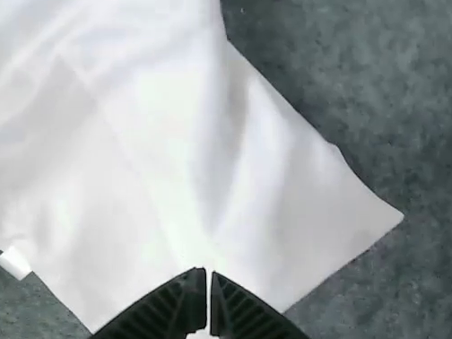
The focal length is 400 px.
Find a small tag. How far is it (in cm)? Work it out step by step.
Location: (14, 263)
Edges: (3, 252), (26, 275)
Apparent span = sqrt((26 - 3)**2 + (275 - 252)**2) = 33 px
Real span ~ 1.6 cm
Distance from the camera = focal length * real span / apparent span = 400 * 1.6 / 33 = 19.4 cm
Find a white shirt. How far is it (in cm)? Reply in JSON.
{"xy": [147, 152], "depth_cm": 18.5}
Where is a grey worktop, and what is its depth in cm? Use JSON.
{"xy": [429, 107], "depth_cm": 17.8}
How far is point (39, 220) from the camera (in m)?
0.198
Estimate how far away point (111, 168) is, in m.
0.188
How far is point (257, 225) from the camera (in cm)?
19.7
